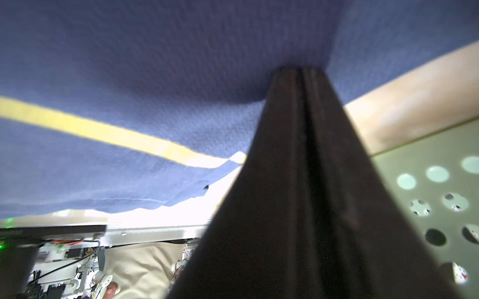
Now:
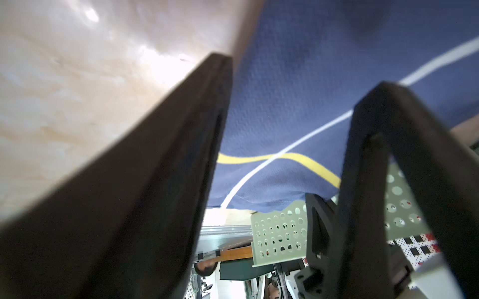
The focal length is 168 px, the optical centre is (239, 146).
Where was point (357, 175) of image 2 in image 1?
moved
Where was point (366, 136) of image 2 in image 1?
moved
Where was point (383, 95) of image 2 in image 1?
moved
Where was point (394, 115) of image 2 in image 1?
moved
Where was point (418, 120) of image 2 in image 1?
moved
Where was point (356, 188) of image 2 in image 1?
moved
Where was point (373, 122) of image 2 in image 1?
moved
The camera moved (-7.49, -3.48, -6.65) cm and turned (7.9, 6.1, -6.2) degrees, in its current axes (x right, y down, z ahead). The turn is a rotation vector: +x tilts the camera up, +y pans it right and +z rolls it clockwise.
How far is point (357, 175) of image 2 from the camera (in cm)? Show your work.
Match in image 1: it moved, so can't triangulate
Depth ≈ 7.4 cm
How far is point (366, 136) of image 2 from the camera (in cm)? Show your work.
Match in image 1: it moved, so can't triangulate
Depth ≈ 7.5 cm
